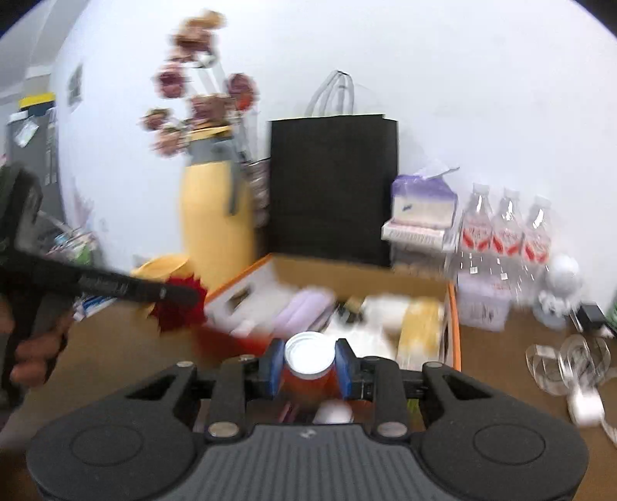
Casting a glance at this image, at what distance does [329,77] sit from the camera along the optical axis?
0.504 meters

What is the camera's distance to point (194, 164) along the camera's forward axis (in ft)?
1.461

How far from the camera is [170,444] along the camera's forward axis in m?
0.046

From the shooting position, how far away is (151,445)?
4.4 centimetres

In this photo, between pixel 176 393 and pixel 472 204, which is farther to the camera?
pixel 472 204

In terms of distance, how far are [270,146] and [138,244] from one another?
38.00 inches

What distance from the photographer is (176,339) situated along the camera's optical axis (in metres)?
0.402

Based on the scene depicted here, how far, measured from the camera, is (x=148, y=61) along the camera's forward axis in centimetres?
74.0

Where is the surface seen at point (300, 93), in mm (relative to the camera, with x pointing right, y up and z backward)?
(-22, 409, -549)

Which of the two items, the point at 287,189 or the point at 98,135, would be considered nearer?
the point at 287,189

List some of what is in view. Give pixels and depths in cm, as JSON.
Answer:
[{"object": "small jar", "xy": [309, 366], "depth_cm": 13.6}]

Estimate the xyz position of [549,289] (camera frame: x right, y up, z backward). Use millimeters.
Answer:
(453, -25, -402)

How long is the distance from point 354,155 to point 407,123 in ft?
0.477

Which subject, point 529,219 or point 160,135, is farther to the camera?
point 160,135

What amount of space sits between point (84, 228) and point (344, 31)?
2.019 meters

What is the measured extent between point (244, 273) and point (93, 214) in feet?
5.262

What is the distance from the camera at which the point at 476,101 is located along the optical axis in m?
0.388

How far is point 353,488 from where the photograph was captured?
0.038m
